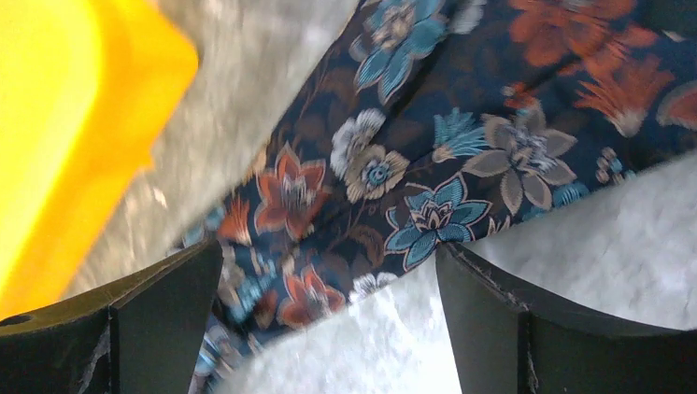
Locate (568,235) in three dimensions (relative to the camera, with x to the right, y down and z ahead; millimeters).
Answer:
(75, 13, 138)

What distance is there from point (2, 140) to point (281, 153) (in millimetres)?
176

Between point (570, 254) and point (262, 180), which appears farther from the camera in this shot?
point (262, 180)

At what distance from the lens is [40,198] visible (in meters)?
0.130

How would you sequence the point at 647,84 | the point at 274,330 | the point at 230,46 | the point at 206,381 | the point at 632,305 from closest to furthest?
the point at 647,84 → the point at 632,305 → the point at 230,46 → the point at 274,330 → the point at 206,381

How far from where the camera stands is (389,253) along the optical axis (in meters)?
0.152

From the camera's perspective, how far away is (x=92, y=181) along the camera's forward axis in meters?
0.155

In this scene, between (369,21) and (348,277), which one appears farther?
(348,277)

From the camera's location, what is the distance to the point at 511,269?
0.484 ft

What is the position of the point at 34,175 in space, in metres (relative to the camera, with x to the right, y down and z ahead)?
(-0.100, -0.007, 0.127)

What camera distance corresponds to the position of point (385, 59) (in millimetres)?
136

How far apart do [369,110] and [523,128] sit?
5.1 cm

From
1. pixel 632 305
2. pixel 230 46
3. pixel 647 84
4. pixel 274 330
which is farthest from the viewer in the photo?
pixel 274 330

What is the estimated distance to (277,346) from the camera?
7.60 inches

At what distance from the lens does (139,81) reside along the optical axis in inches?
5.40

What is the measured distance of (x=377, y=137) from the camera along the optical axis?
146 mm

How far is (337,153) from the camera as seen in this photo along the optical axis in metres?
0.149

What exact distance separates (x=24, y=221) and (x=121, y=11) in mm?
77

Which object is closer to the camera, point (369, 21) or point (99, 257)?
point (369, 21)

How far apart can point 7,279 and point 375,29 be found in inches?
6.43

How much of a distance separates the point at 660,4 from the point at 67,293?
30.0 cm

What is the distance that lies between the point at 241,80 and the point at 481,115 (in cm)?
9.5

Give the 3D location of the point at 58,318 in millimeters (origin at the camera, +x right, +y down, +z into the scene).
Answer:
(-54, 23, 74)
